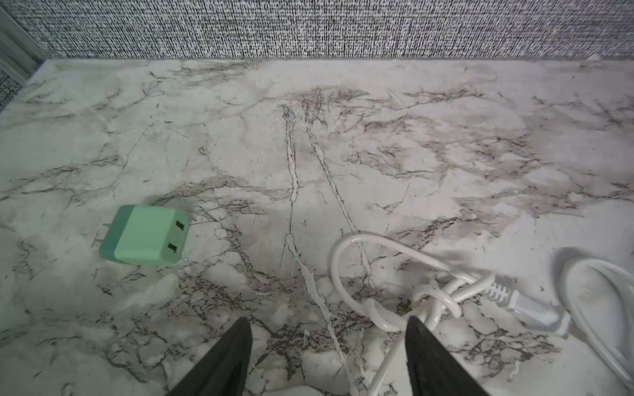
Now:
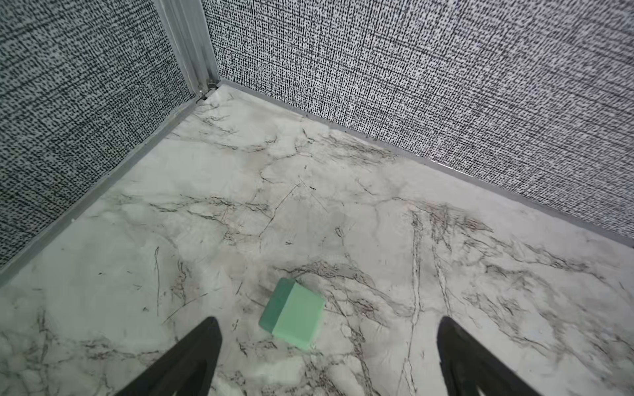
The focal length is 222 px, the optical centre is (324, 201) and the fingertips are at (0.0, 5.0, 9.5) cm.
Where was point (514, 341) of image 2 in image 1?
[397, 177]
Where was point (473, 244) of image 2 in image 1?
[350, 111]
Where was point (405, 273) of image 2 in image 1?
[280, 161]
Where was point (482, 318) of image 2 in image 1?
[364, 170]
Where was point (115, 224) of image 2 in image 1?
out of view
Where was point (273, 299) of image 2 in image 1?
[112, 227]
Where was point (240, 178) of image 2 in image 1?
[82, 141]
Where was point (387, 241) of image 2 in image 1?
[257, 140]
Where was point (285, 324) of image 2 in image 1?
[127, 243]
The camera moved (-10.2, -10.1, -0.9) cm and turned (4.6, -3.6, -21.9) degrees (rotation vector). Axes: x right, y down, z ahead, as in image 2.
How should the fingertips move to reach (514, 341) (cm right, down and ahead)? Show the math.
In image 1: (397, 177)
Lens distortion: small, but non-square pixels can throw off triangulation
Estimated depth ≈ 21.4 cm
Right of the camera ≈ 18.4 cm
Down from the camera ≈ 12.7 cm
Offset = (right, down, depth) − fingertips = (18.4, 12.7, 21.4) − (0.0, 5.0, 9.5) = (18.4, 7.7, 11.9) cm
Between the fingers? no
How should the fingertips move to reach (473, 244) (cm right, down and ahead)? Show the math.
In image 1: (350, 111)
Lens distortion: small, but non-square pixels can throw off triangulation
Estimated depth ≈ 25.9 cm
Right of the camera ≈ 17.4 cm
Down from the camera ≈ 4.6 cm
Offset = (right, down, depth) − fingertips = (17.4, 4.6, 25.9) − (0.0, 5.0, 9.5) = (17.4, -0.4, 16.4) cm
Between the fingers? no
